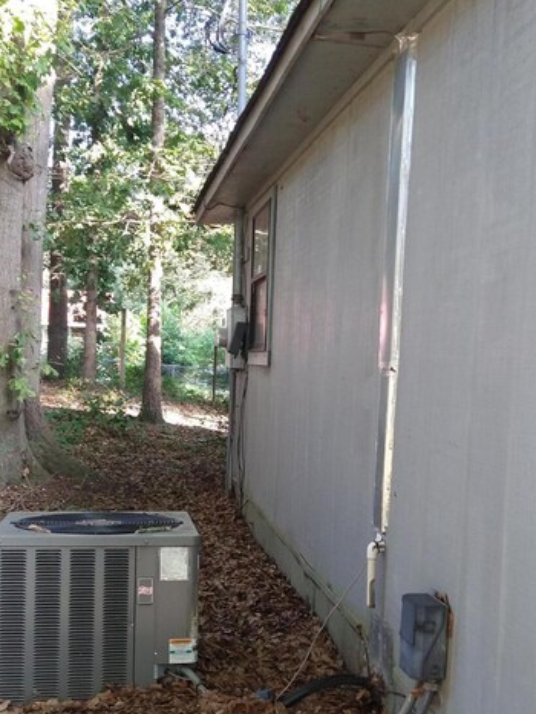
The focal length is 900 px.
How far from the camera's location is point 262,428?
25.0ft

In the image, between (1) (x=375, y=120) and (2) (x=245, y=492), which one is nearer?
(1) (x=375, y=120)

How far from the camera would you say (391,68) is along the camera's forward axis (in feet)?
13.9

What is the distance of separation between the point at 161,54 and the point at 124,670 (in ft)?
43.2

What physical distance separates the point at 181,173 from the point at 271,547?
28.5ft

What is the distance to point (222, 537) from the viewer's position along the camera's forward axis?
24.6 feet

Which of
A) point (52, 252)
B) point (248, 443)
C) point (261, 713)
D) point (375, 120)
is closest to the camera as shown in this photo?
point (261, 713)

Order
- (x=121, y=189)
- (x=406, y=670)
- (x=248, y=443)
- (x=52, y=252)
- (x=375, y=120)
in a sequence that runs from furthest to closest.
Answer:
1. (x=52, y=252)
2. (x=121, y=189)
3. (x=248, y=443)
4. (x=375, y=120)
5. (x=406, y=670)

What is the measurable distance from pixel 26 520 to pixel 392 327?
187 cm

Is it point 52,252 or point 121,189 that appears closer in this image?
point 121,189

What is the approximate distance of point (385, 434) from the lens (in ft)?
12.5

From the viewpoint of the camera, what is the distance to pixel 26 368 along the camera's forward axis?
8681 mm

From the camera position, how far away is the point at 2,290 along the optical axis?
28.3ft

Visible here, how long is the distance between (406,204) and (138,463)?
7.86 m

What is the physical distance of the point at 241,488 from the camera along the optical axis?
871 cm

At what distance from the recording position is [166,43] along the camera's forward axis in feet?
54.1

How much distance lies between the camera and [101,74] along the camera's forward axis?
15563 millimetres

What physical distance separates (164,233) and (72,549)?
10888 millimetres

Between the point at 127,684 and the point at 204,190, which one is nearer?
the point at 127,684

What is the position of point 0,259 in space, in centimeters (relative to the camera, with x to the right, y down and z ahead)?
(-245, -87, 860)

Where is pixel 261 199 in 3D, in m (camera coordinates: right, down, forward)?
(-0.05, -1.38, 8.26)

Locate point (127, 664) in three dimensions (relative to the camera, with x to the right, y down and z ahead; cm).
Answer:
(-61, 133, 385)

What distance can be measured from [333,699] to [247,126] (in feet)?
12.5
